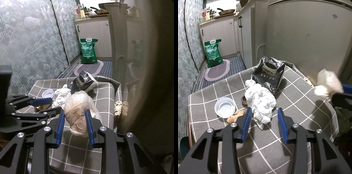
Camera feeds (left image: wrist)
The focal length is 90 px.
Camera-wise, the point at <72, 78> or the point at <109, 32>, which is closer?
point at <72, 78>
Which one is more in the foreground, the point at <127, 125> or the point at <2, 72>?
point at <2, 72>
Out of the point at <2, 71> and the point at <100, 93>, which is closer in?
point at <2, 71>
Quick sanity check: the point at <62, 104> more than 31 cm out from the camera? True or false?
false
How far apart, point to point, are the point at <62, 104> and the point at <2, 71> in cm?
16.2
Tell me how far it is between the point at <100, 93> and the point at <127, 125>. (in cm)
11.4
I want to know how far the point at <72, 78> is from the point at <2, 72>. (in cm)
21.3
